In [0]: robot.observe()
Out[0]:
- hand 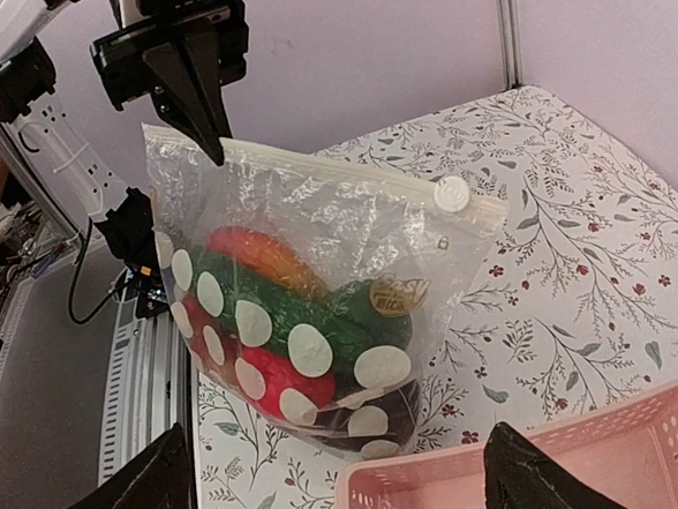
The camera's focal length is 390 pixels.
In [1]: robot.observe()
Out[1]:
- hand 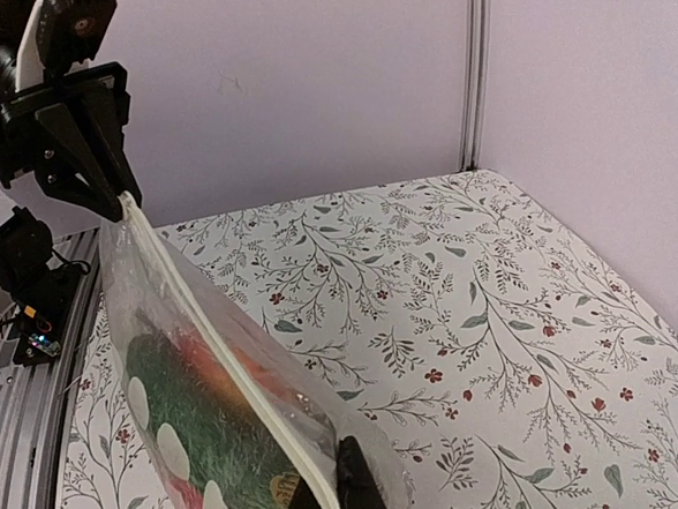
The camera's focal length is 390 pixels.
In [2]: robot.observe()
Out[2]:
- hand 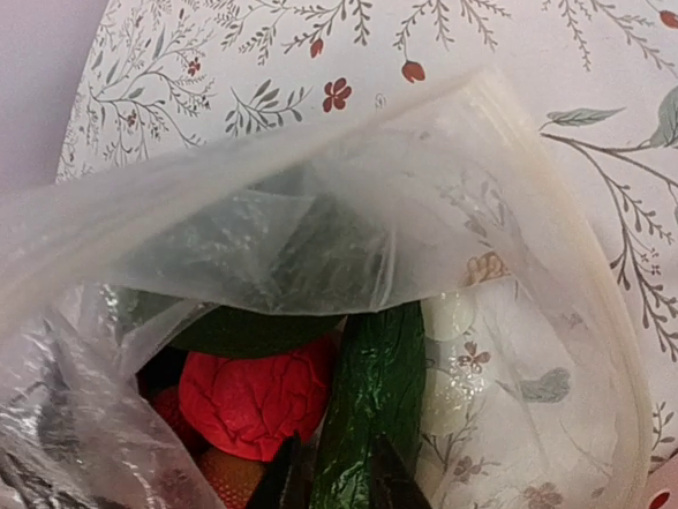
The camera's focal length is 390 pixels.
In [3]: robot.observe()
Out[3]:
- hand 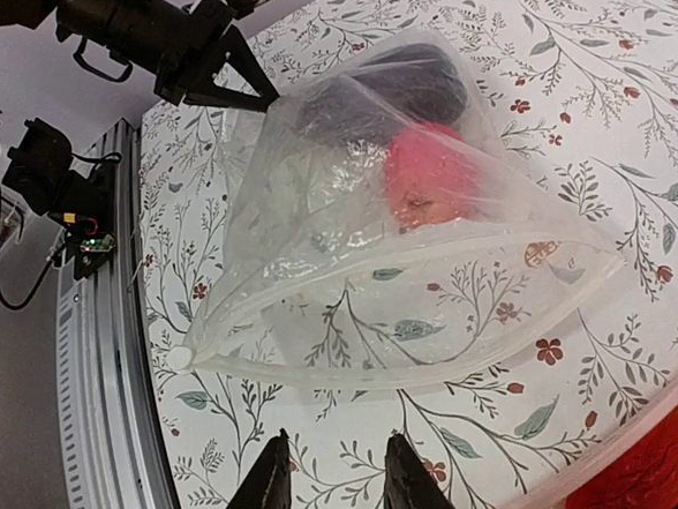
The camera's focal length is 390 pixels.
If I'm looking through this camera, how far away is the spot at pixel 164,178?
That's 42.8 cm.
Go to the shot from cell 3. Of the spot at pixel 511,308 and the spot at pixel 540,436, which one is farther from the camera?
It would be the spot at pixel 511,308.
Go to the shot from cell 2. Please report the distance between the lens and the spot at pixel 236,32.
It's about 21.2 cm away.
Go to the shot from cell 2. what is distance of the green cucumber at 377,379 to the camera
About 13.4 cm from the camera.
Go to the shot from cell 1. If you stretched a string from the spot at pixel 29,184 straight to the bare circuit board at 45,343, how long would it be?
Approximately 34.5 cm.
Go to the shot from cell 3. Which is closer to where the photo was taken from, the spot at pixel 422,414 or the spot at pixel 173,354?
The spot at pixel 422,414 is closest.
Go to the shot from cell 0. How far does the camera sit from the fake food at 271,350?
The fake food at 271,350 sits about 22.0 cm away.
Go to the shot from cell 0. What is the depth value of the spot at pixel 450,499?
Approximately 28.3 cm.
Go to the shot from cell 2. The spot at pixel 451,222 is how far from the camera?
Maybe 14.6 cm.
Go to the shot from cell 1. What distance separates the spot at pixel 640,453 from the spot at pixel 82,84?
Just about 53.5 cm.
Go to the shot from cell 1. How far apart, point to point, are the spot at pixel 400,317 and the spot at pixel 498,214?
Estimated: 28.2 cm.
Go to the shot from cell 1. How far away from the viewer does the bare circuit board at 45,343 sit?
I'd say 38.9 cm.
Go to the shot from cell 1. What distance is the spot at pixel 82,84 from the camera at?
I'd say 19.2 cm.
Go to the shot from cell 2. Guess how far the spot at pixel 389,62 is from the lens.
Roughly 15.8 cm.
